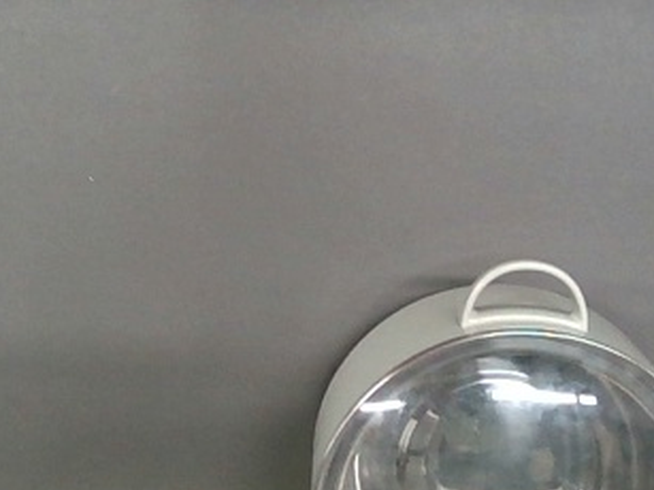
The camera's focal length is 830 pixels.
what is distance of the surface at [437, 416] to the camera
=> About 58.3cm.
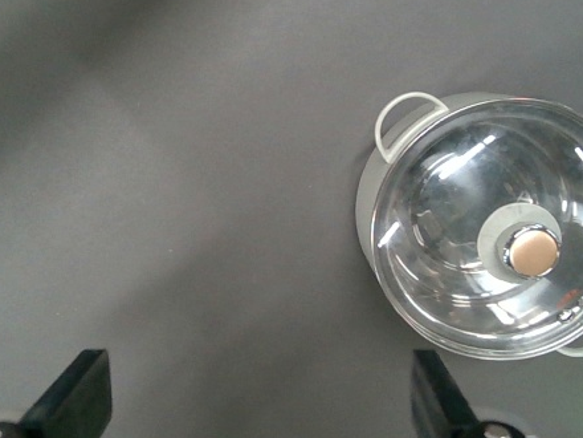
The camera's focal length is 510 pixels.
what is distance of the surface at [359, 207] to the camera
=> About 54.2cm.
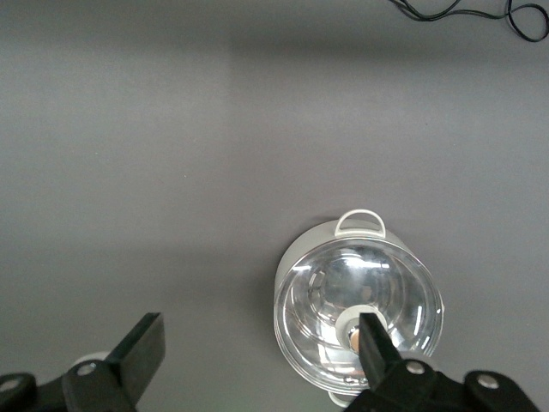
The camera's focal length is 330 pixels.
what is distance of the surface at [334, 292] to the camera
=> About 58.8cm.
